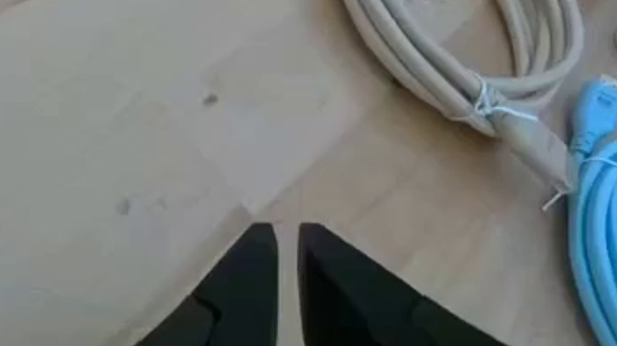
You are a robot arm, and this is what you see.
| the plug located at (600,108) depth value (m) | 0.258 |
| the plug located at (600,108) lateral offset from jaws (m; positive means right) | 0.158 |
